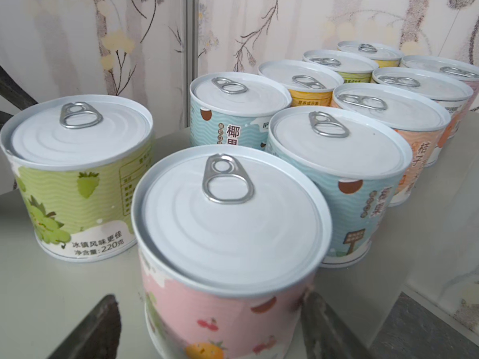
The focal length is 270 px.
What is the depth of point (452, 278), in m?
0.503
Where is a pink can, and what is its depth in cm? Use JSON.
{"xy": [232, 250], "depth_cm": 8.9}
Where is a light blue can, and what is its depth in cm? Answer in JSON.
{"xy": [349, 152], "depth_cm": 14.3}
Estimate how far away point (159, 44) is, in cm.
78.9
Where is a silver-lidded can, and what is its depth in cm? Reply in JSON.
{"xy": [435, 86], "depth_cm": 23.7}
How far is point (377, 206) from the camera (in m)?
0.136
